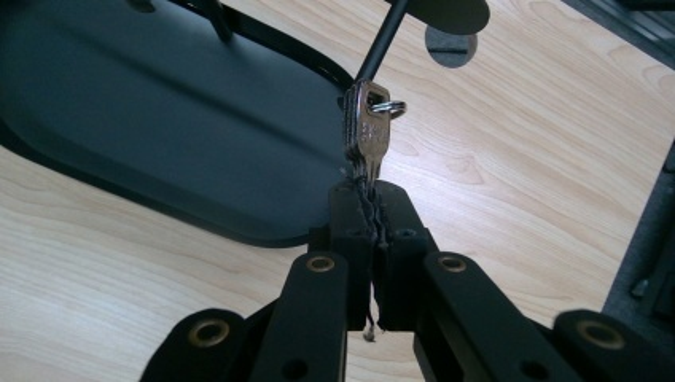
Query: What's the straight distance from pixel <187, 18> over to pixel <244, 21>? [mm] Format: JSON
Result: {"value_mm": 44}
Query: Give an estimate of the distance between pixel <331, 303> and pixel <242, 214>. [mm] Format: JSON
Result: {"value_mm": 229}
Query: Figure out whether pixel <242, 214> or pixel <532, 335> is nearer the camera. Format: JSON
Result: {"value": "pixel <532, 335>"}
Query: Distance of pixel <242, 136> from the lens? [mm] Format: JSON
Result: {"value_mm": 277}
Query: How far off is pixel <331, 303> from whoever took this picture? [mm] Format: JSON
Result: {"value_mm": 62}
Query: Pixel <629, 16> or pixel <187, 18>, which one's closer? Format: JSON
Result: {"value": "pixel <187, 18>"}
